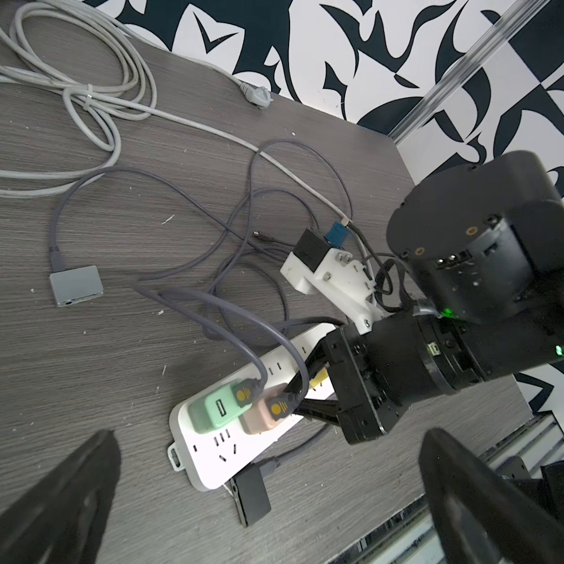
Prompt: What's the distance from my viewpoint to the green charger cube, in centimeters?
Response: 25.7

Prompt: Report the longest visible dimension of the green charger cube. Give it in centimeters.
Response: 5.9

